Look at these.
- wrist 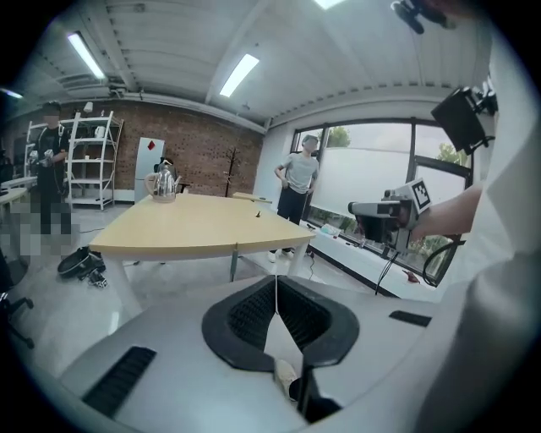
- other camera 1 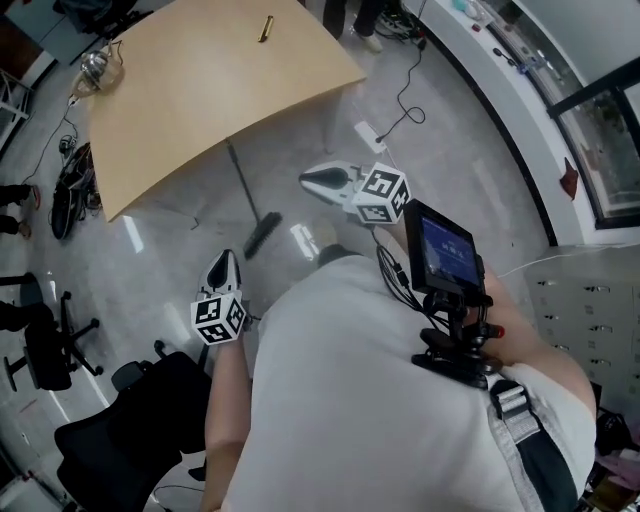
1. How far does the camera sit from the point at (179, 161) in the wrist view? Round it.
2.6 meters
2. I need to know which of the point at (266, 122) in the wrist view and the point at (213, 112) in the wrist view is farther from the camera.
The point at (266, 122) in the wrist view
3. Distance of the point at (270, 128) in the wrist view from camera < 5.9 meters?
Yes
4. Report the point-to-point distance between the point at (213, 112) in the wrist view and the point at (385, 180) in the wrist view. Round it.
3.8 meters
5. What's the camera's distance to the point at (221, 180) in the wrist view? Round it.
3.3 meters
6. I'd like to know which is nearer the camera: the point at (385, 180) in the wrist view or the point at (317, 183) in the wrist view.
The point at (385, 180) in the wrist view
